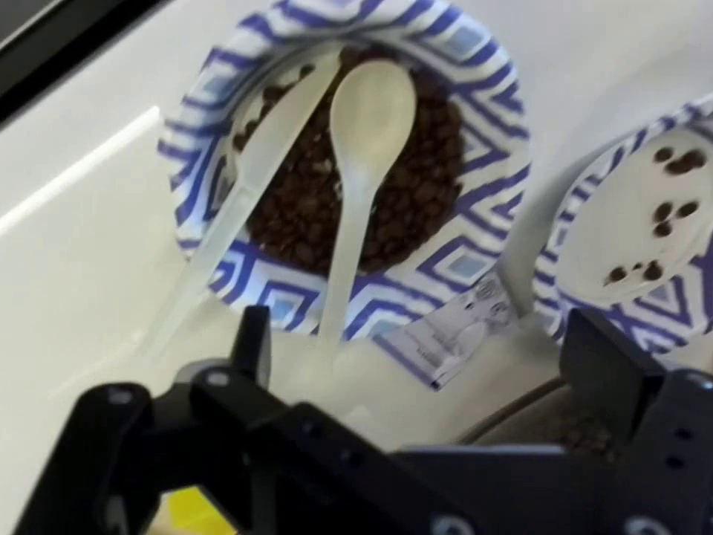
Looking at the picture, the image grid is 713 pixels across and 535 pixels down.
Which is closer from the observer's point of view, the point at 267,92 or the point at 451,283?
the point at 267,92

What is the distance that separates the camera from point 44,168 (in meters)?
0.22

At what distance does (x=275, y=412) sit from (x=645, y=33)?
254 millimetres

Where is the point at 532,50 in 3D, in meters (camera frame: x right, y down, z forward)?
(0.077, -0.096, 0.248)

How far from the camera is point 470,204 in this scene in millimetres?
253

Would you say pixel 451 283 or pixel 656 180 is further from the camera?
pixel 656 180

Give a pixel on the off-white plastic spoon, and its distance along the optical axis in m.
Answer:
[357, 198], 0.230 m

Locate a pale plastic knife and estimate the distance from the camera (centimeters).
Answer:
(272,141), 21.7 centimeters

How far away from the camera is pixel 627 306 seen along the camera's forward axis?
331mm

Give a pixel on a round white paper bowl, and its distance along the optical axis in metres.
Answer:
[465,256], 0.254 metres

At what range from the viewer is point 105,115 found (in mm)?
215

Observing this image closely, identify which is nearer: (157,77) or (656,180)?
(157,77)

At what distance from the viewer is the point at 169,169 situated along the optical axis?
198 millimetres

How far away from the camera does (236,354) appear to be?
125 mm

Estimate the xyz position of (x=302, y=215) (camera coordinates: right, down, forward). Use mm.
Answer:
(-25, -24, 252)

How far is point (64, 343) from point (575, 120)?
0.894ft

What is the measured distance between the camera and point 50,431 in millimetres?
286

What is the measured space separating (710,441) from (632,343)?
4.7 centimetres

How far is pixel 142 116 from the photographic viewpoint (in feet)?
0.72

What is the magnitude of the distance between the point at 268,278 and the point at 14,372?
0.14m

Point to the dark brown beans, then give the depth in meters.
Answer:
[309, 215], 0.253 meters

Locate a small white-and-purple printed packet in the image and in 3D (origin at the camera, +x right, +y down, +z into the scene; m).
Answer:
(447,338), at (0.051, 0.041, 0.317)
